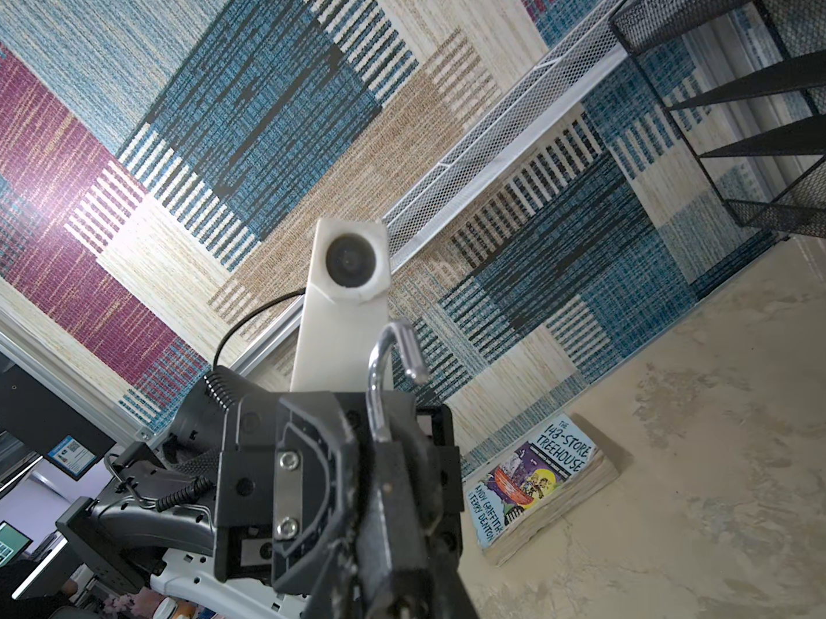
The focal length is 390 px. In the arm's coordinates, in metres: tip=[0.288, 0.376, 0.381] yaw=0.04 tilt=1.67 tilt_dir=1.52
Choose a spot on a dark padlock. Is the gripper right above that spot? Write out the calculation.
Dark padlock: pixel (384, 528)
Where the gripper would land: (385, 566)
Gap right in the picture ≈ 0.014 m
Gap up in the picture ≈ -0.011 m, ignoring height (the point only appears above the landing spot because of the viewpoint)
Picture right, in the arm's axes = (cos(yaw), sin(yaw)) = (cos(0.04), sin(0.04)) = (0.999, 0.040)
Picture up, in the arm's axes = (-sin(yaw), cos(yaw)) = (-0.040, 0.999)
Move = gap right · picture right + gap up · picture up = 0.014 · (0.999, 0.040) + (-0.011) · (-0.040, 0.999) = (0.014, -0.010) m
New position = tip + move = (0.288, 0.376) + (0.014, -0.010) = (0.302, 0.366) m
Distance to move = √(0.014² + (-0.010)²) = 0.017 m
Lined up (within 0.02 m)? 0.017 < 0.02, so yes
